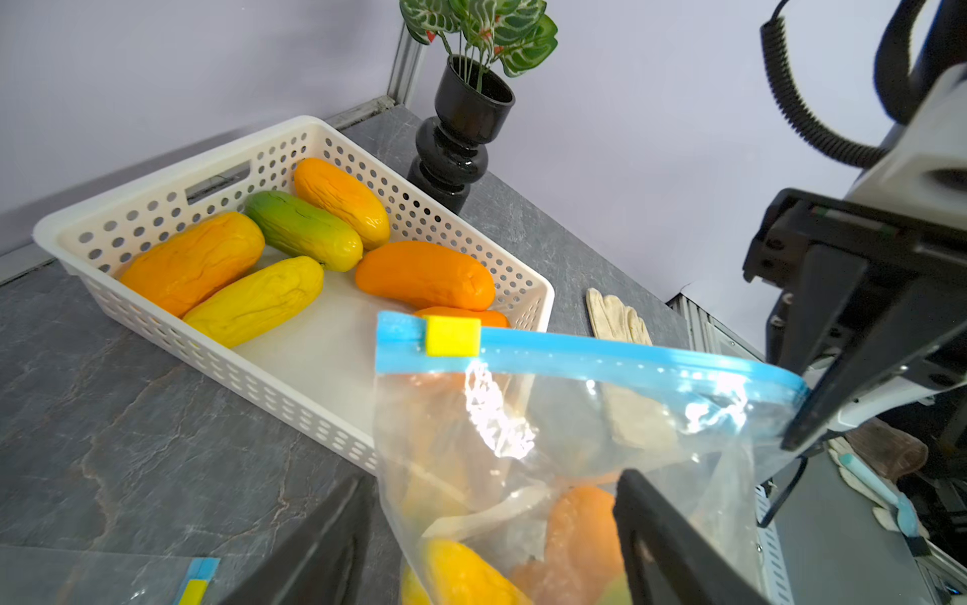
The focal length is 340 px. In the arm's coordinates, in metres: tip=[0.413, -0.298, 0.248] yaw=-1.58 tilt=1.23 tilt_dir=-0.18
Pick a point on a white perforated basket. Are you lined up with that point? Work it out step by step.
White perforated basket: pixel (300, 370)
Going straight down, the gripper lands at: (357, 572)
Offset right in the picture ≈ -0.083 m
Offset up in the picture ≈ 0.132 m
Picture right, in the arm's axes = (cos(yaw), sin(yaw)) = (cos(-1.58), sin(-1.58)) = (-0.009, -1.000)
Picture up, in the arm's axes = (-sin(yaw), cos(yaw)) = (1.000, -0.009)
Move = offset right · picture right + offset up · picture up = -0.083 · (-0.009, -1.000) + 0.132 · (1.000, -0.009) = (0.133, 0.082) m
Target = tip + move = (0.413, -0.298) + (0.133, 0.082) = (0.546, -0.216) m
Length of the move = √(0.133² + 0.082²) = 0.156 m
Lined up (within 0.02 m)? 0.156 ≥ 0.02, so no
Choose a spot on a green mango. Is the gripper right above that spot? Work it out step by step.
Green mango: pixel (300, 230)
Going straight down, the gripper lands at: (357, 572)
Offset right in the picture ≈ -0.121 m
Offset up in the picture ≈ 0.240 m
Picture right, in the arm's axes = (cos(yaw), sin(yaw)) = (cos(-1.58), sin(-1.58)) = (-0.009, -1.000)
Picture up, in the arm's axes = (-sin(yaw), cos(yaw)) = (1.000, -0.009)
Move = offset right · picture right + offset up · picture up = -0.121 · (-0.009, -1.000) + 0.240 · (1.000, -0.009) = (0.241, 0.119) m
Target = tip + move = (0.413, -0.298) + (0.241, 0.119) = (0.654, -0.179) m
Length of the move = √(0.241² + 0.119²) = 0.269 m
Lined up (within 0.02 m)? 0.269 ≥ 0.02, so no
